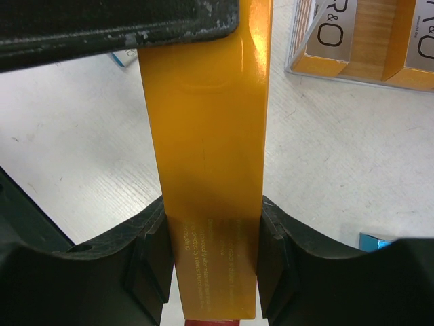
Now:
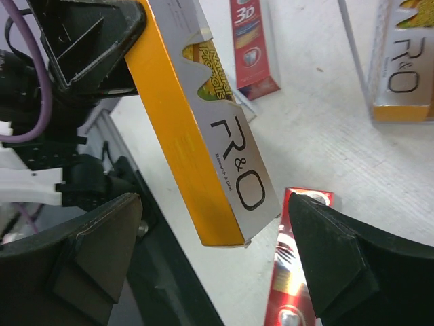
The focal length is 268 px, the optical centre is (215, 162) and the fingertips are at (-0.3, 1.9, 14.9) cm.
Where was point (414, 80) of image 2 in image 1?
[339, 35]
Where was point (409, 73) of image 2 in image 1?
[335, 27]
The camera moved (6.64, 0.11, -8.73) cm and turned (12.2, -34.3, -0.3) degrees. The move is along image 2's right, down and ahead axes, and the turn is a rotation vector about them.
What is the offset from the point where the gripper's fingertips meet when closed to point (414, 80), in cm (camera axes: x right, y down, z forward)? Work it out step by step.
Match in image 1: (339, 35)
Lens distortion: small
With the camera's turn undone = (339, 35) rotated by (-12.2, 34.3, 0.3) degrees = (623, 41)
Shift in x = 623 - 414 = 209 px
Pixels from centre = 623 - 215 = 408 px
Depth = (focal length · move right - pixels from centre · move ahead) / shift = (268 · 6.64 - 408 · (-8.73)) / 209 = (1779.52 - (-3561.84)) / 209 = 5341.36 / 209 = 25.6 cm
Right of the camera ≈ 19.3 cm
Down from the camera ≈ -7.9 cm
Offset = (right, down, depth) - fingertips = (19.3, -7.9, 25.6) - (-0.3, 1.9, 14.9) = (19.6, -9.8, 10.7) cm
Would closing now pinch that exact spot? no
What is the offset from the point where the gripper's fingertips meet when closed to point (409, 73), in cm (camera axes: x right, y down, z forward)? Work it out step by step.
Match in image 1: (335, 27)
Lens distortion: small
With the camera's turn undone = (335, 27) rotated by (-12.2, 34.3, 0.3) degrees = (610, 32)
Shift in x = 610 - 409 = 201 px
Pixels from centre = 610 - 215 = 395 px
Depth = (focal length · move right - pixels from centre · move ahead) / shift = (268 · 6.64 - 395 · (-8.73)) / 201 = (1779.52 - (-3448.35)) / 201 = 5227.87 / 201 = 26.0 cm
Right of the camera ≈ 19.2 cm
Down from the camera ≈ -8.7 cm
Offset = (right, down, depth) - fingertips = (19.2, -8.7, 26.0) - (-0.3, 1.9, 14.9) = (19.5, -10.6, 11.1) cm
Would closing now pinch that exact spot? no
